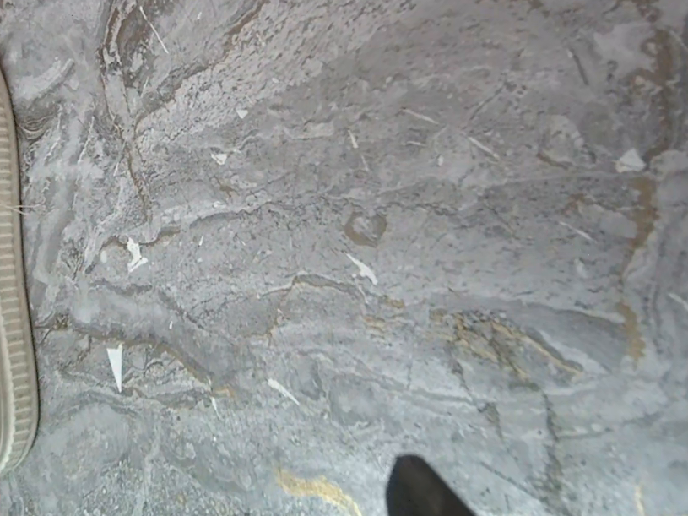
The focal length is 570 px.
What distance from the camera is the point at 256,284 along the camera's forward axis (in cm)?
22.6

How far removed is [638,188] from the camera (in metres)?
0.182

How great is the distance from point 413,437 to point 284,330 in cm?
5.4

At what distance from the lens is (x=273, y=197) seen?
0.719ft

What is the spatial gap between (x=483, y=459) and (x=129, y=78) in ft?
0.630

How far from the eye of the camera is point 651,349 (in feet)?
0.612

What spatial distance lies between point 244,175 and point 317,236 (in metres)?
0.038

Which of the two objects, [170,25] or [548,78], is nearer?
[548,78]

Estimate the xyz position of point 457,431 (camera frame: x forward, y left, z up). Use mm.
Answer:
(207, -32, -50)

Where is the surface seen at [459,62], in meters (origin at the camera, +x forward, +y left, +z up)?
(0.191, -0.035, 0.059)

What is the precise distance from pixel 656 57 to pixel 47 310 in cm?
26.3

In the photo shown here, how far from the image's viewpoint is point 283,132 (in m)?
0.214

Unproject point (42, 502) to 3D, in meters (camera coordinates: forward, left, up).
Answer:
(0.283, 0.156, -0.119)

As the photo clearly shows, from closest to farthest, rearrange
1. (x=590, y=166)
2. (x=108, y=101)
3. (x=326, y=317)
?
(x=590, y=166) < (x=326, y=317) < (x=108, y=101)

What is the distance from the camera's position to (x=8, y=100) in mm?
260

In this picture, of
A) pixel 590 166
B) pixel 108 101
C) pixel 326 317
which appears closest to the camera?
pixel 590 166

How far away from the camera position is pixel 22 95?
26.1 centimetres

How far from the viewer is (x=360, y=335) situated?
0.214 meters

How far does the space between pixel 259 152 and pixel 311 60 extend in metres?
0.038

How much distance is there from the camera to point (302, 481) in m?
0.228

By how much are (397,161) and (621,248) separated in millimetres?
65

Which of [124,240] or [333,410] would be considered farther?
[124,240]

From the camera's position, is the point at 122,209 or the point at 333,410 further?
the point at 122,209
